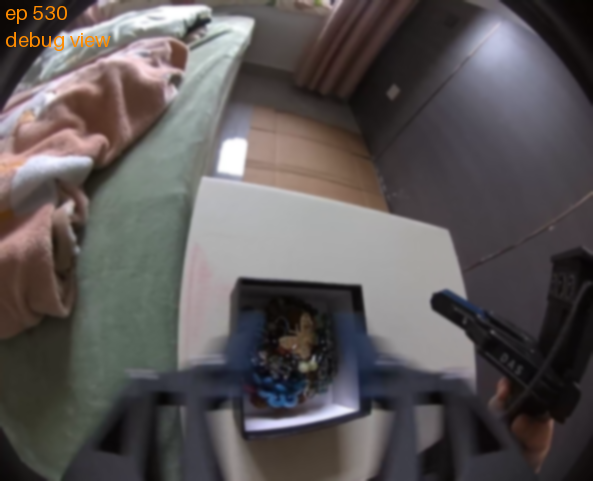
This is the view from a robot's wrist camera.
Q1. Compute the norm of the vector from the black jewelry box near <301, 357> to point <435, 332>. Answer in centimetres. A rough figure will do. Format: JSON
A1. {"result_cm": 22}

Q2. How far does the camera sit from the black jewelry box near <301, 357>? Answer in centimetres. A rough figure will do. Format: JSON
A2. {"result_cm": 17}

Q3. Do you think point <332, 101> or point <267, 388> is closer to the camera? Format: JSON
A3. {"result": "point <267, 388>"}

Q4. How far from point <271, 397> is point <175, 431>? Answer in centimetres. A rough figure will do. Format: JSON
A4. {"result_cm": 10}

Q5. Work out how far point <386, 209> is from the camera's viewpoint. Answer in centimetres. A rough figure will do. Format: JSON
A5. {"result_cm": 101}

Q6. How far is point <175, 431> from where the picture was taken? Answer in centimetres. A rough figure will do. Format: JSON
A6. {"result_cm": 13}

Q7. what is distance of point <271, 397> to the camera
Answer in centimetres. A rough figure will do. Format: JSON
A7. {"result_cm": 15}

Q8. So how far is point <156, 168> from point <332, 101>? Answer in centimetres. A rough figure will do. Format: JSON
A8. {"result_cm": 152}

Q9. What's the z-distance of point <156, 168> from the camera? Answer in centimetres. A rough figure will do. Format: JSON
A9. {"result_cm": 22}

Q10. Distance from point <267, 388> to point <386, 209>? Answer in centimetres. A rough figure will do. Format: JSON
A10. {"result_cm": 102}

